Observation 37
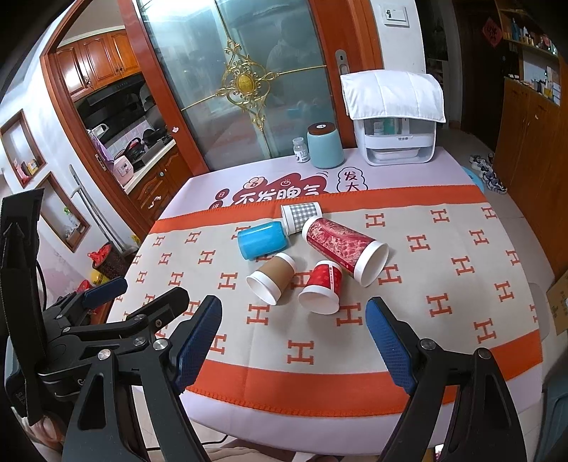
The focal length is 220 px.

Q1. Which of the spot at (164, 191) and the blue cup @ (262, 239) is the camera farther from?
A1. the spot at (164, 191)

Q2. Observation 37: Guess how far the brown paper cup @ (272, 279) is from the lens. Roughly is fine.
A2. 396mm

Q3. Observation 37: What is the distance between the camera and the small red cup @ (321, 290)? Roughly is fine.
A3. 349mm

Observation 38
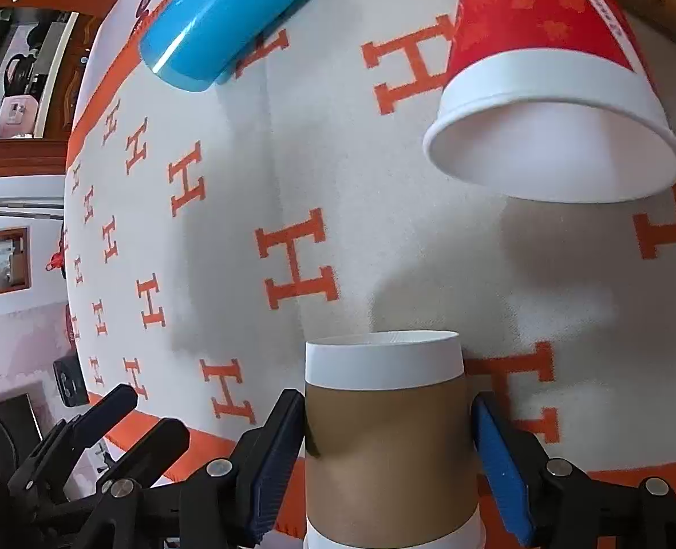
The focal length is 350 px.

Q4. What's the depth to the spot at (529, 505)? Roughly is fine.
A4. 57mm

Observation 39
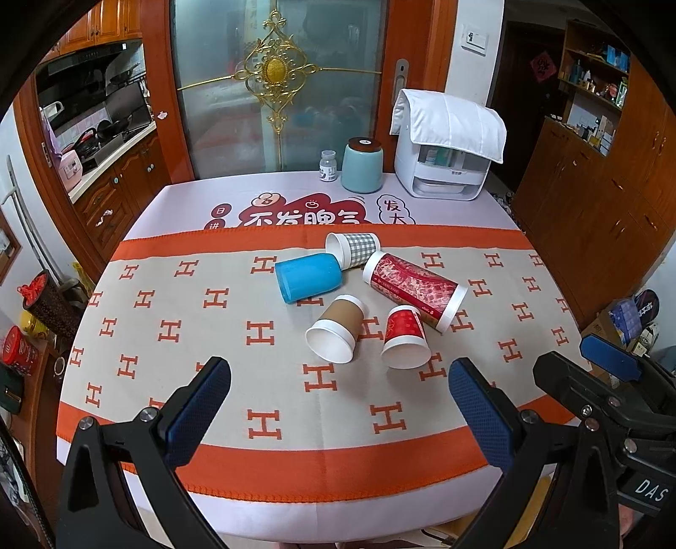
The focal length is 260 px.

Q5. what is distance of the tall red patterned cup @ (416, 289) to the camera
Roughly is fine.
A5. 402mm

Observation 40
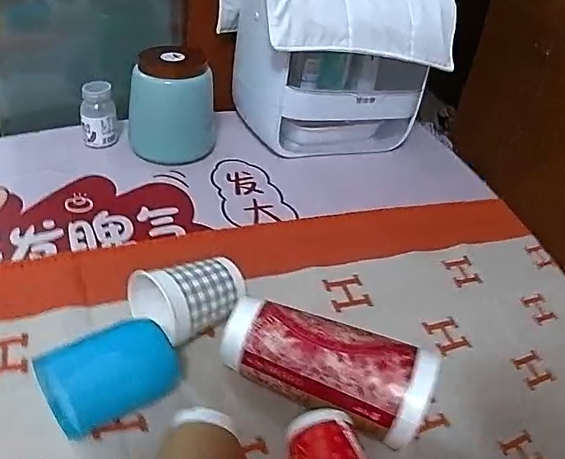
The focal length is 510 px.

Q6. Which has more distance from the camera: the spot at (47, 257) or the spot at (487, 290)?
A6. the spot at (487, 290)

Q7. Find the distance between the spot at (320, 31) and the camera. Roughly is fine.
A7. 585mm

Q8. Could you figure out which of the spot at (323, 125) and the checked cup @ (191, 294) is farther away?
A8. the spot at (323, 125)

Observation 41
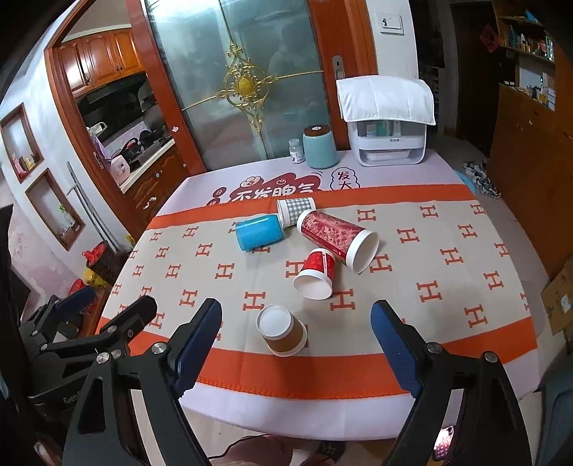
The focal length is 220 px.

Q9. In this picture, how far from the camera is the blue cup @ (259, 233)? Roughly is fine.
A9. 509mm

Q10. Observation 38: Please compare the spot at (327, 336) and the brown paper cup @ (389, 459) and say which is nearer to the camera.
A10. the brown paper cup @ (389, 459)

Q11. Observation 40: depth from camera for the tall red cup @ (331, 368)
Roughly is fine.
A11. 384mm

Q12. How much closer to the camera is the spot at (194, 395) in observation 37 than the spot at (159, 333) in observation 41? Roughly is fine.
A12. 101mm

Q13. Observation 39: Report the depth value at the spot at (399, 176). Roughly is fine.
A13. 727mm

